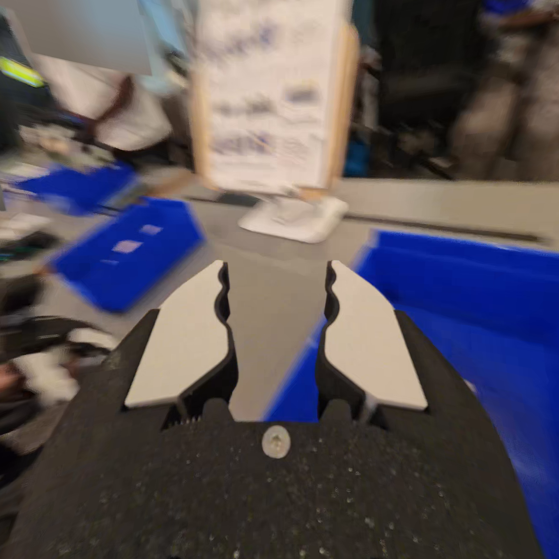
Input: Is pixel [116, 127] less than 200 cm from the camera? Write 1 for yes and 0 for no.
Output: 1
Input: I wonder if the white stand located at [290, 224] is further away from the camera than pixel [189, 187]. Write 1 for yes and 0 for no.
Output: 0
Input: Estimate how far from the lens pixel [544, 173] is. Measure in centimeters. Leave out the unit.
Output: 147.6
